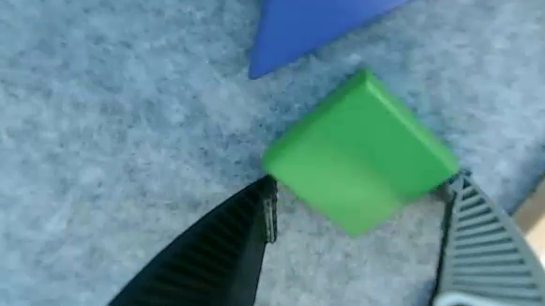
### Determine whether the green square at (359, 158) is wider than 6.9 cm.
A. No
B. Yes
A.

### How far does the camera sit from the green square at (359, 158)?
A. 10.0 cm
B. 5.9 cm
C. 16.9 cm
A.

